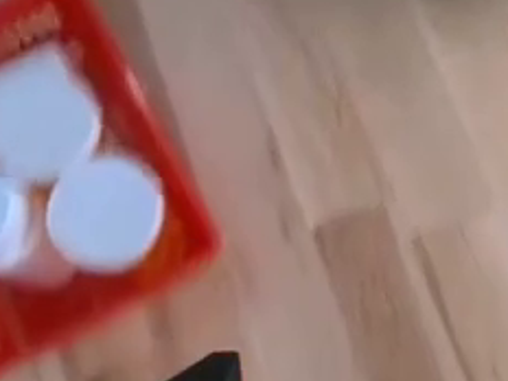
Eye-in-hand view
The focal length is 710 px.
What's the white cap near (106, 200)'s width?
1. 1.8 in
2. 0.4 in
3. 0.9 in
1. 1.8 in
